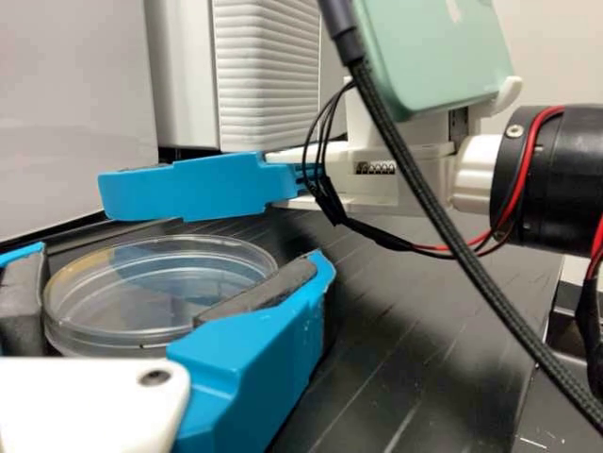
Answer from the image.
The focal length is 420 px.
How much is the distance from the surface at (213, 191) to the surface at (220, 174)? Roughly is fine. around 11 mm
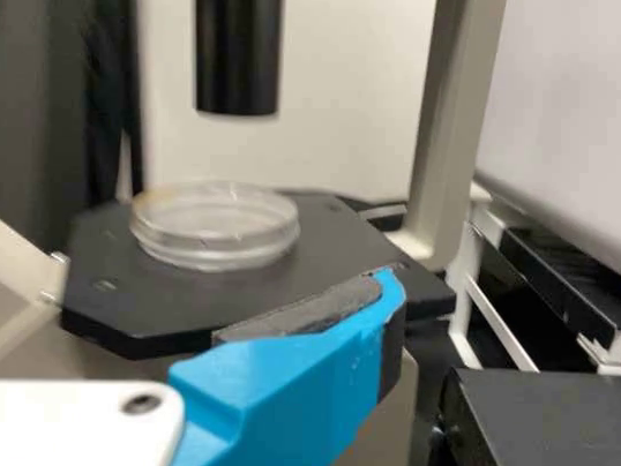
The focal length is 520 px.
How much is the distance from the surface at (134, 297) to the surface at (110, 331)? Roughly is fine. around 24 mm
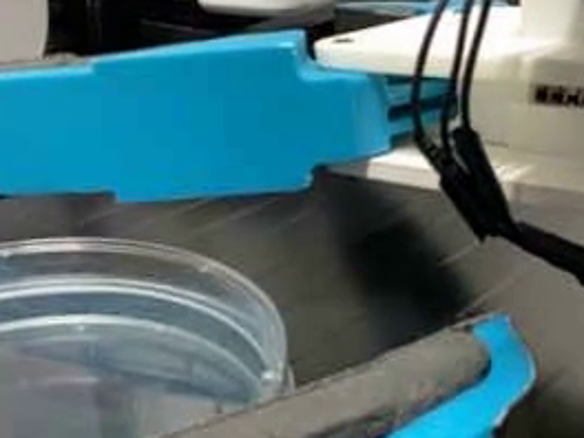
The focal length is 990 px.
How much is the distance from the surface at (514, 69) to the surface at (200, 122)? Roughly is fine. around 73 mm
